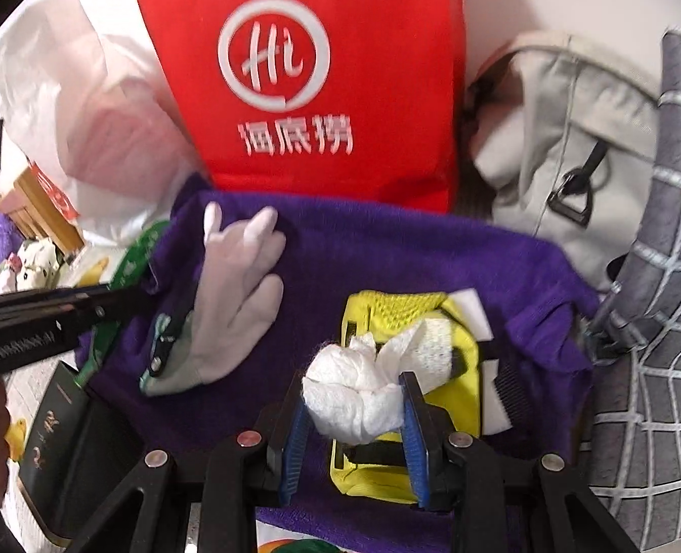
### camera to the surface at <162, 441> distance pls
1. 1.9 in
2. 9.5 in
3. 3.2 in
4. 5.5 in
4. 5.5 in

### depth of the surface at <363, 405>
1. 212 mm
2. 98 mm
2. 98 mm

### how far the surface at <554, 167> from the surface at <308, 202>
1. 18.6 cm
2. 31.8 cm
1. 18.6 cm

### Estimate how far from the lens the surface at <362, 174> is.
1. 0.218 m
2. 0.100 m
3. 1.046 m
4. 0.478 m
1. 0.218 m

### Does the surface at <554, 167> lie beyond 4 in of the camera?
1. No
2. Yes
2. Yes

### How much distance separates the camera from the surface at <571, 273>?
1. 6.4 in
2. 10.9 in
1. 6.4 in

